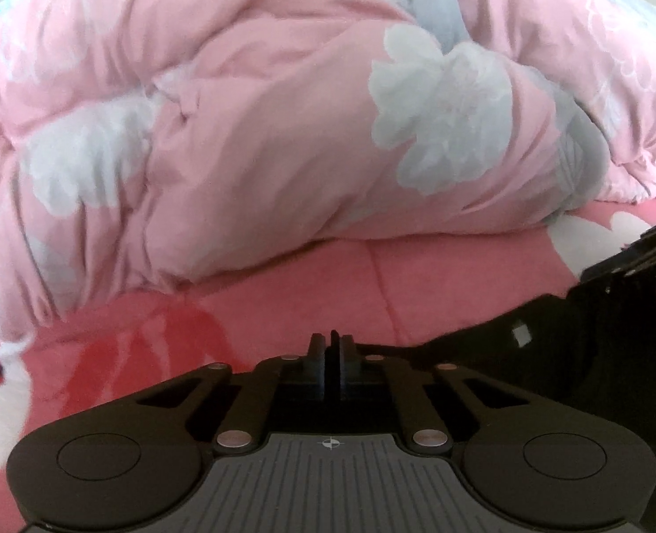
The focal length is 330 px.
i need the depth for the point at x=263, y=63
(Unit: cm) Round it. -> Roughly 12 cm
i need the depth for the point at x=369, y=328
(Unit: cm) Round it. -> Roughly 17 cm
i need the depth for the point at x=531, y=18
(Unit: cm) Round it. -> Roughly 18 cm
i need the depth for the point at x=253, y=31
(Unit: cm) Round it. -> Roughly 12 cm
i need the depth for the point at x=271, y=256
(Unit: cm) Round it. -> Roughly 19 cm
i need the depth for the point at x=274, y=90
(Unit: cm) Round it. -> Roughly 12 cm
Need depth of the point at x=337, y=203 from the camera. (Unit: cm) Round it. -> Roughly 15 cm
